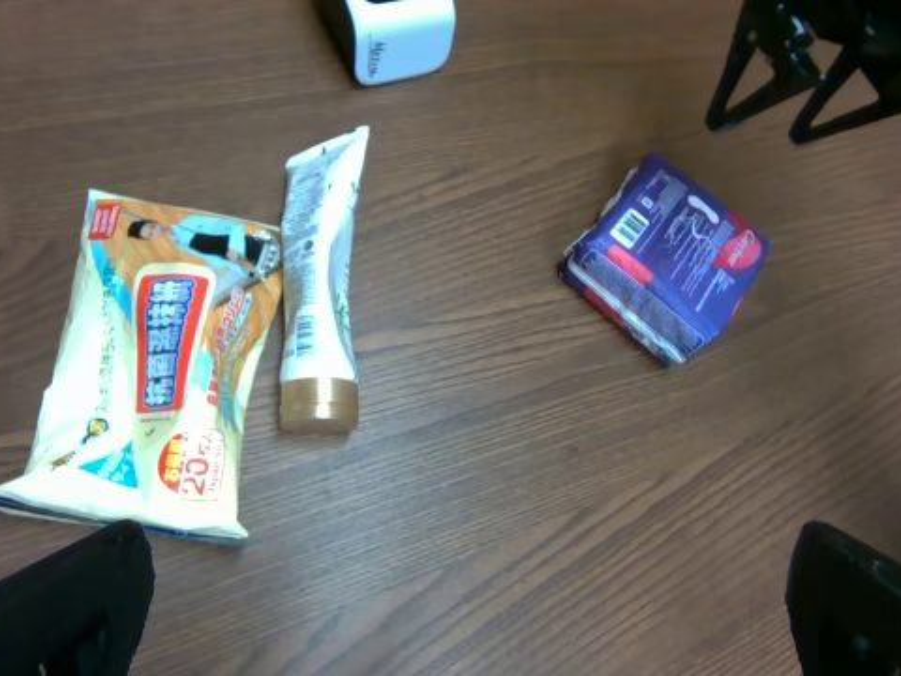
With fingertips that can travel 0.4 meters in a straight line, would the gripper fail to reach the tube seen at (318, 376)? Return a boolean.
false
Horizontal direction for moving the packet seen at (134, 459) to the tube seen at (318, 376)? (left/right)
right
